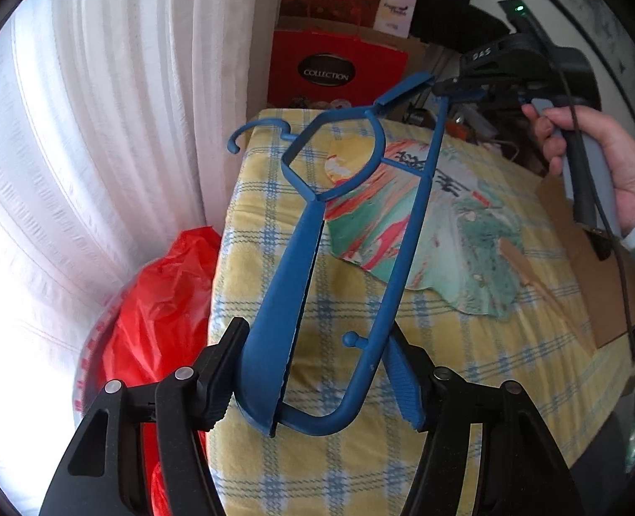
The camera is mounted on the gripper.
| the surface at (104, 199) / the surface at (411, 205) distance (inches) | 12 |
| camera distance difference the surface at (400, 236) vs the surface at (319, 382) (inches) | 2 |
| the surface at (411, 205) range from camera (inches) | 7 |
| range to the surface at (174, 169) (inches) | 9 |
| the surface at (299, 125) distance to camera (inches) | 9 |
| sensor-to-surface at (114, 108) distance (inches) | 5 |
